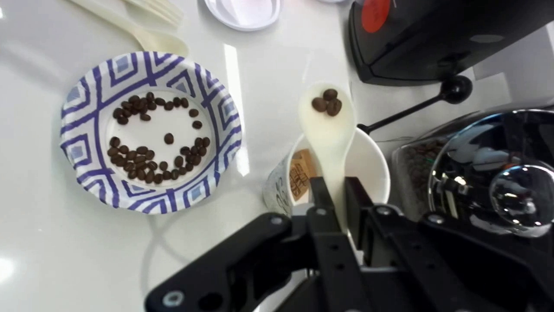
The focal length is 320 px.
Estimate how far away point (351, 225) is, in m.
0.149
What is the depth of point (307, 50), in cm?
38.5
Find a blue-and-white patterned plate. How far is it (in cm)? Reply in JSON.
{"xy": [137, 73], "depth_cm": 28.6}
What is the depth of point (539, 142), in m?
0.228
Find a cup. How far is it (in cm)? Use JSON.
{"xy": [366, 167], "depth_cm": 26.1}
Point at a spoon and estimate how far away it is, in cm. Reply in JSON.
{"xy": [327, 130], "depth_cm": 18.6}
